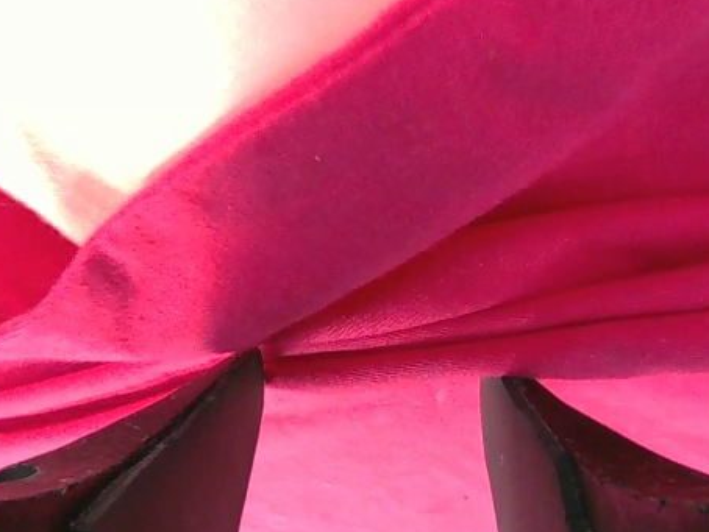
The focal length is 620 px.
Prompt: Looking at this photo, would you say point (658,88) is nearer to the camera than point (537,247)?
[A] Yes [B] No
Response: A

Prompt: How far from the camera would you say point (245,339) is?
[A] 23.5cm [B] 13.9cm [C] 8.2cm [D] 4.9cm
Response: B

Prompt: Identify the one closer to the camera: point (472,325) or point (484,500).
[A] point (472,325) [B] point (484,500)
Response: A

